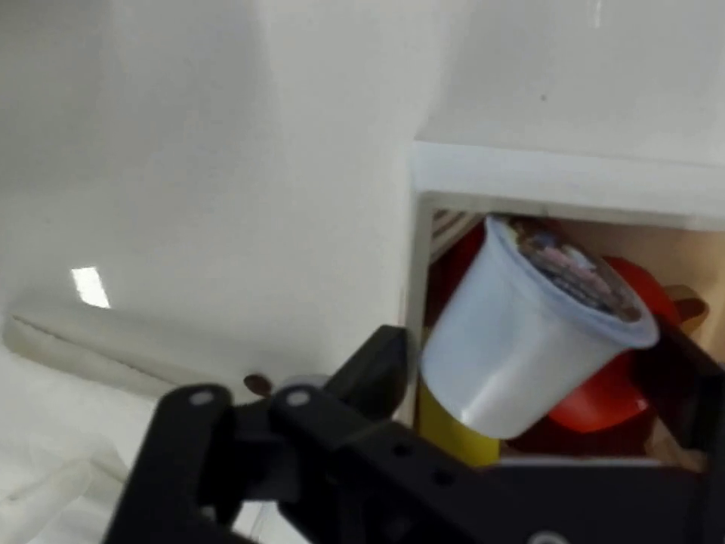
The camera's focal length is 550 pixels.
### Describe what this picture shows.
A black gripper reaches over an open compartment in a white surface, where a white cup-shaped pod with a printed lid lies on top of red and yellow items.

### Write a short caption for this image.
A black gripper hovers by a white pod in an open compartment.

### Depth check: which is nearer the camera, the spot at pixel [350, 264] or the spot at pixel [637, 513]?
the spot at pixel [637, 513]

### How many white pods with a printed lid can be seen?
There is one white pod with a printed lid.

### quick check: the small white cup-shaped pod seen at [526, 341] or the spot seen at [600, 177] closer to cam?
the small white cup-shaped pod

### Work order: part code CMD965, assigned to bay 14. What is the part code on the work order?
CMD965

